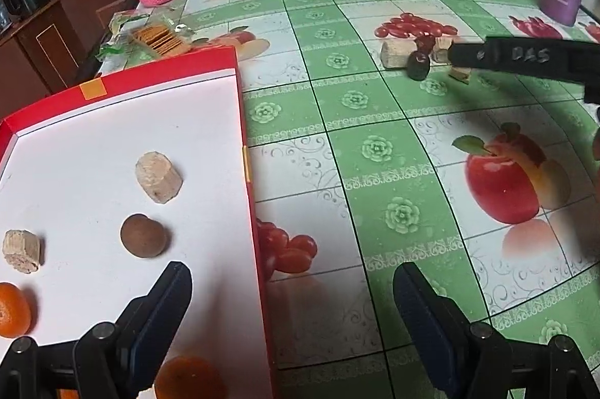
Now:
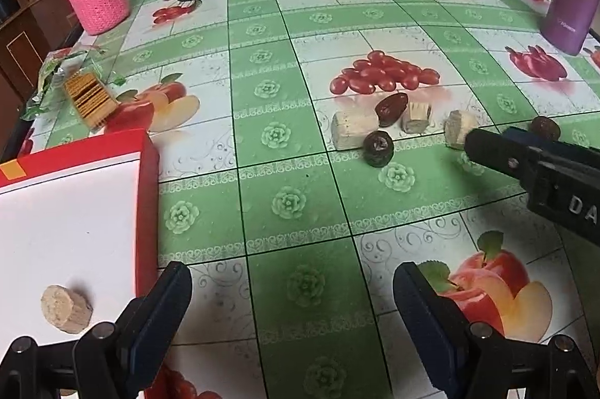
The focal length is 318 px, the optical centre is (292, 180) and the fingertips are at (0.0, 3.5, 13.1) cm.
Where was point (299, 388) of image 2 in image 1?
[382, 223]
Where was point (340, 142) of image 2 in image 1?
[389, 61]
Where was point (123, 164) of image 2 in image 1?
[213, 80]
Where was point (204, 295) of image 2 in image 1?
[292, 160]
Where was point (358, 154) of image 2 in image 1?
[402, 73]
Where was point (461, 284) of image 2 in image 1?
[493, 151]
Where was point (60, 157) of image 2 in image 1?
[146, 75]
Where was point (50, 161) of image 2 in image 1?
[135, 79]
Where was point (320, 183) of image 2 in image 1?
[377, 89]
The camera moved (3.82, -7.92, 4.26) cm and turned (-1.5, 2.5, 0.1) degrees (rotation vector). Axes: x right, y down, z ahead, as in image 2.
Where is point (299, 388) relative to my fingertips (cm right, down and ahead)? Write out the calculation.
Same point in image 1: (382, 223)
Lens distortion: too large to triangulate
Estimated depth ≈ 12.7 cm
Right of the camera ≈ 0.3 cm
Down from the camera ≈ 9.8 cm
Offset = (right, down, depth) - fingertips = (0.3, 9.8, 12.7) - (0.0, 3.5, 13.1) = (0.3, 6.3, -0.4) cm
Between the fingers? no
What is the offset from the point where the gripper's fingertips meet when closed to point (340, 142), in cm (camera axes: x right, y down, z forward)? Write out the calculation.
Same point in image 1: (389, 61)
Lens distortion: too large to triangulate
Estimated depth ≈ 19.0 cm
Right of the camera = (x - centre x) * depth / focal length = (340 - 292) * 19.0 / 318 = 2.9 cm
Down from the camera = (y - centre y) * depth / focal length = (142 - 180) * 19.0 / 318 = -2.3 cm
Offset = (right, down, depth) - fingertips = (2.9, -2.3, 19.0) - (0.0, 3.5, 13.1) = (2.9, -5.8, 5.9) cm
Between the fingers? no
